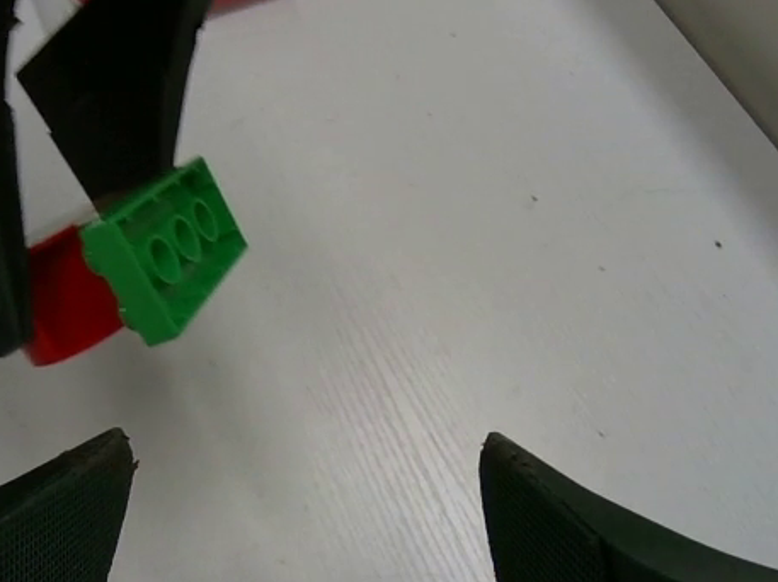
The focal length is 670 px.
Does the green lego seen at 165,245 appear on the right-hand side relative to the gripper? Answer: No.
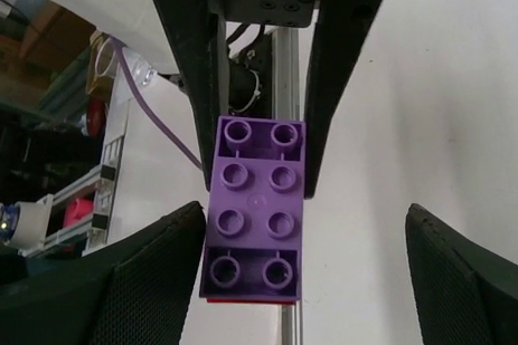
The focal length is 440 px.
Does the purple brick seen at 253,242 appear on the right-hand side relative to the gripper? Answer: No.
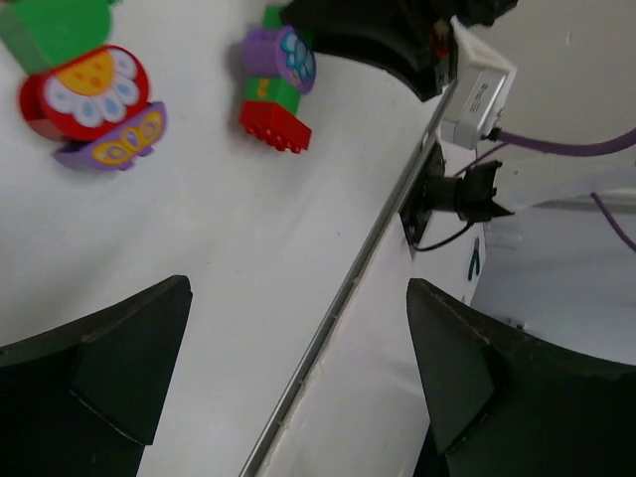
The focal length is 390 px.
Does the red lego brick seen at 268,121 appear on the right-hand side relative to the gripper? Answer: No.
